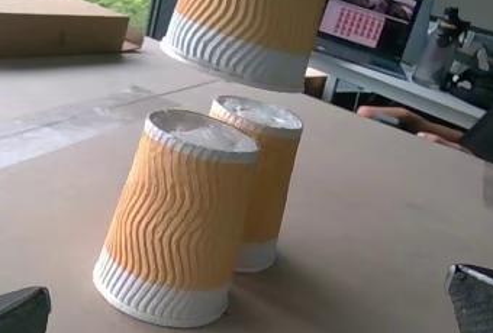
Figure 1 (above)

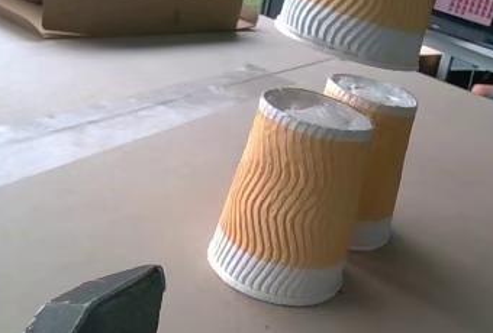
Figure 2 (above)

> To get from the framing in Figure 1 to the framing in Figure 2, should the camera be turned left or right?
Left.
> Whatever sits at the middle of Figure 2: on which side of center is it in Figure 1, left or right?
Left.
